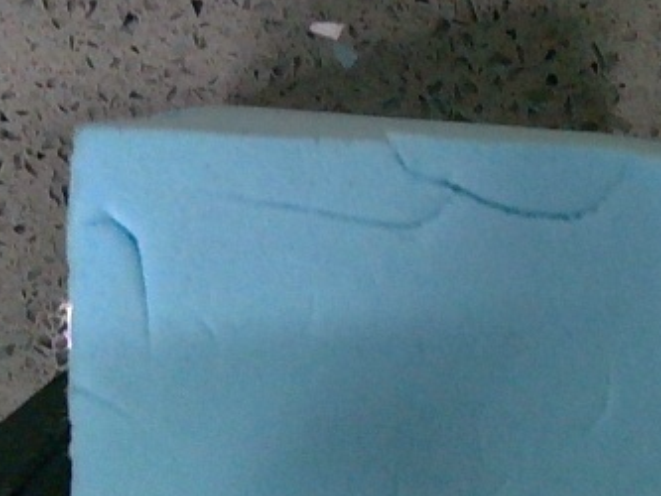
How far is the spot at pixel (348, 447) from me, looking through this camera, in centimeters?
6.3
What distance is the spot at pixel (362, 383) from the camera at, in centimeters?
6.1
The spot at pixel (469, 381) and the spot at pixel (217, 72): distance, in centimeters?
6.8
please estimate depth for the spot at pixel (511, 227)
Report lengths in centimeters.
5.7
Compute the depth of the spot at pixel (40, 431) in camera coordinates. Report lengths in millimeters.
80
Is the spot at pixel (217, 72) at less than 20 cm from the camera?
yep
